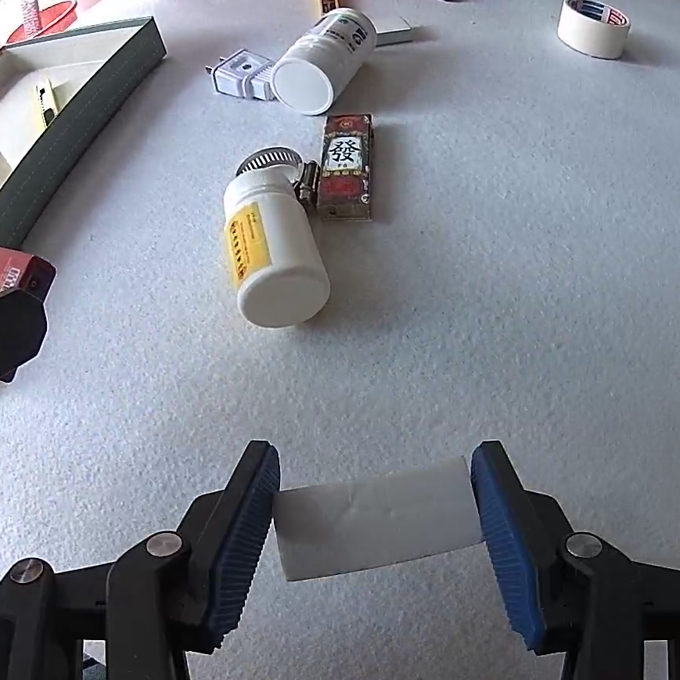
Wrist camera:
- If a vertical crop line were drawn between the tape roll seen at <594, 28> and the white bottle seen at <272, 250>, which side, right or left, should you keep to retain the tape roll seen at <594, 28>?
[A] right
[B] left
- A
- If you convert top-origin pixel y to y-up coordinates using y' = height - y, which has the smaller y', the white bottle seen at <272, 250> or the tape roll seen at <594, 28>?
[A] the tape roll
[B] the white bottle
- B
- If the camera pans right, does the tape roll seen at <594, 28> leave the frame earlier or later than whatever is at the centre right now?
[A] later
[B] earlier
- A
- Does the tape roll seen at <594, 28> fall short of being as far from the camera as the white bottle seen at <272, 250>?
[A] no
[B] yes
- A
